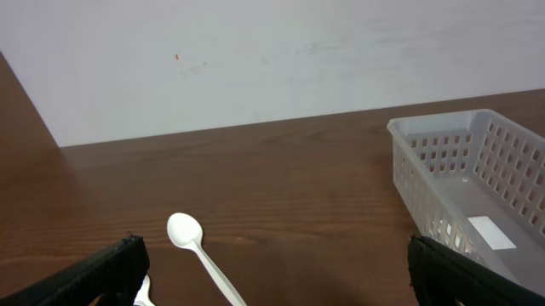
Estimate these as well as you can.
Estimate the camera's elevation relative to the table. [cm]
24.0 centimeters
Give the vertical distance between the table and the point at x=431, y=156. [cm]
3.1 centimeters
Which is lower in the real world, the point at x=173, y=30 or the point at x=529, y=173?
The point at x=529, y=173
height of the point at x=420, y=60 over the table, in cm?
9.1 centimeters
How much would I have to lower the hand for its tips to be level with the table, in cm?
16.4 centimeters
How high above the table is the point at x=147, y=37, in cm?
20.5 centimeters
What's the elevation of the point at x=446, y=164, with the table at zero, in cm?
1.7 centimeters
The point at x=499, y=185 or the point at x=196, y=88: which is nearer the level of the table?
The point at x=499, y=185
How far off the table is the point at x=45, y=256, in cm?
0.0 centimeters
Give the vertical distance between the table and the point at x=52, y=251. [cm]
0.0 centimeters
